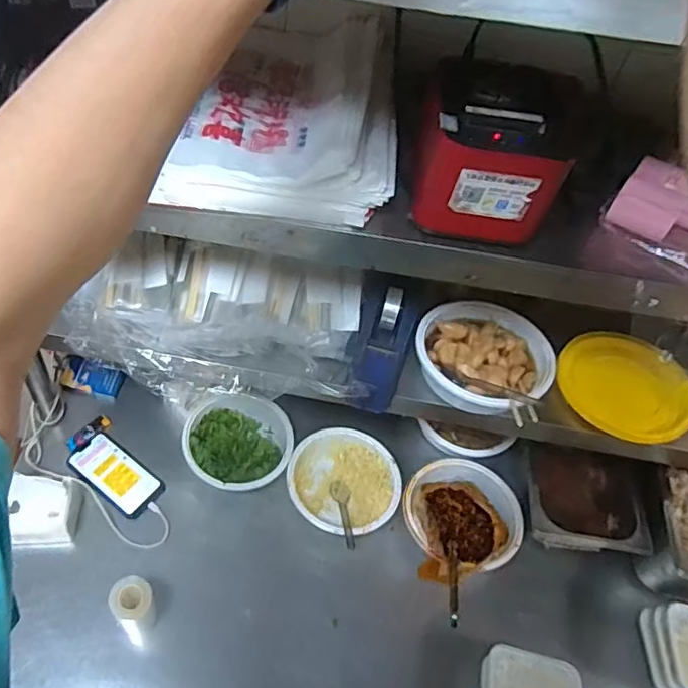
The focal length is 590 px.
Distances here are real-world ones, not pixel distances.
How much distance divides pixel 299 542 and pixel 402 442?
29.5cm

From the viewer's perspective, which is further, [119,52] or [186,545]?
[186,545]

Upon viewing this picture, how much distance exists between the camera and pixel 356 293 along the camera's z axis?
0.785 m

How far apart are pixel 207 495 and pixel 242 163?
52.8 cm

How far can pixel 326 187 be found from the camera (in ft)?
1.889

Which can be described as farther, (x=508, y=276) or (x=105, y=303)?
(x=105, y=303)

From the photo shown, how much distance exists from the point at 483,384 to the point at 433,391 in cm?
6.5

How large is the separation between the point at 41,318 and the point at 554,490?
0.874 meters

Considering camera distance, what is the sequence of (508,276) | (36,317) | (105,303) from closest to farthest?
1. (36,317)
2. (508,276)
3. (105,303)

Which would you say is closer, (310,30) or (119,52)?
(119,52)

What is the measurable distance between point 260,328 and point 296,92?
0.281 m

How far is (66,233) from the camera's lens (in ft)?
0.792

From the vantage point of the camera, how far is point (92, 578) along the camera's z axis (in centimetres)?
79.1

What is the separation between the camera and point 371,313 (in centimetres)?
77.3

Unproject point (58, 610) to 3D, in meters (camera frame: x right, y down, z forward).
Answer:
(-0.399, 0.373, 0.754)

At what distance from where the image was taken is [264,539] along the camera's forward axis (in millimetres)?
859

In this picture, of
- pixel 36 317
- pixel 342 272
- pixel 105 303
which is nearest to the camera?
pixel 36 317

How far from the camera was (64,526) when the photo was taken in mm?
792

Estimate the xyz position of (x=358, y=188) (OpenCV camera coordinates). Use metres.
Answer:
(0.009, -0.148, 0.580)

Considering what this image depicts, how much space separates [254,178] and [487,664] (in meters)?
0.672

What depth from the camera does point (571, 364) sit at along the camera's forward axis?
848mm

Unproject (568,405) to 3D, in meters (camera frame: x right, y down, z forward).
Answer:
(0.292, 0.086, 0.835)

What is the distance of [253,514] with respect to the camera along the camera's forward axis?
87.6cm
